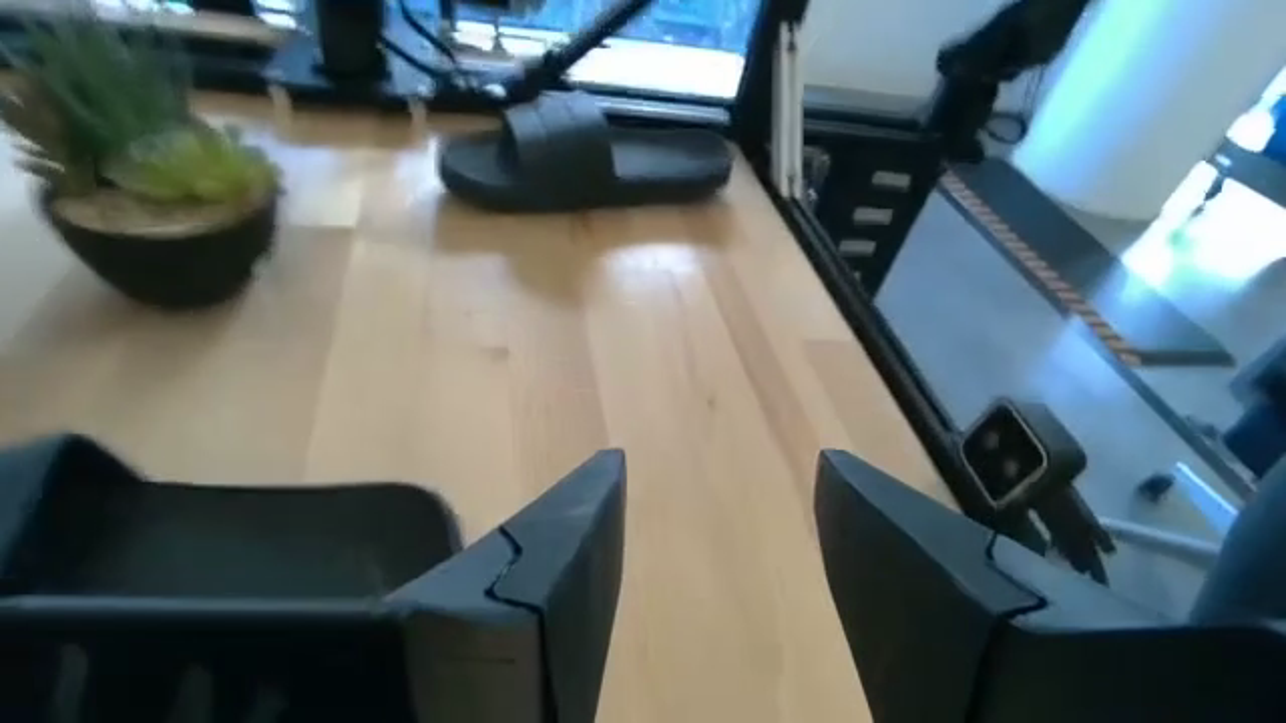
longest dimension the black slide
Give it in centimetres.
23.0cm
